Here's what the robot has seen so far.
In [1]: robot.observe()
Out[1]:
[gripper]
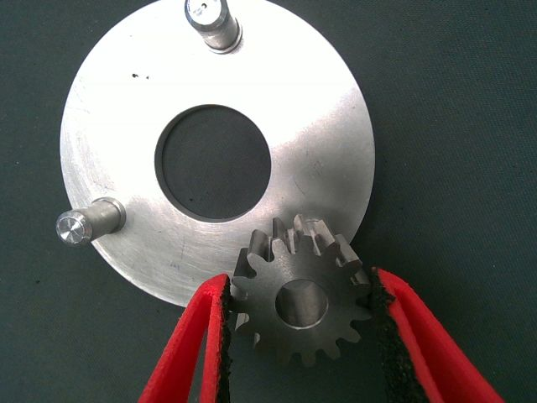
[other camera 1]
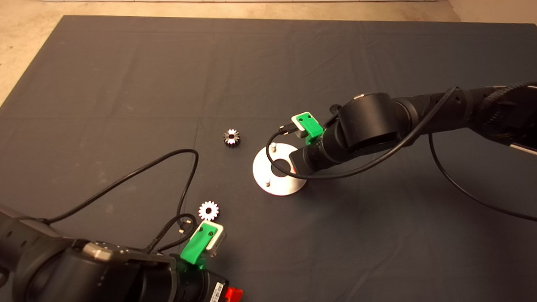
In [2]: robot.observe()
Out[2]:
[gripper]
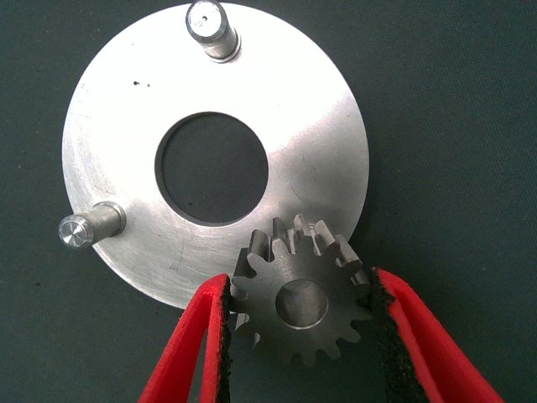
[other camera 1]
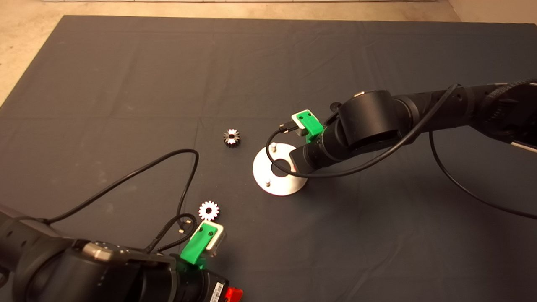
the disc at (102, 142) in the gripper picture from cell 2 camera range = 13.9 cm.
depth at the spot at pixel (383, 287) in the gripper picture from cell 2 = 8.4 cm.
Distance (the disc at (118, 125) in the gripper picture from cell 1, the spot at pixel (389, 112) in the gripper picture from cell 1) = 11.3 cm.
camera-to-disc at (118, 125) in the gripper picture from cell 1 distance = 13.5 cm.
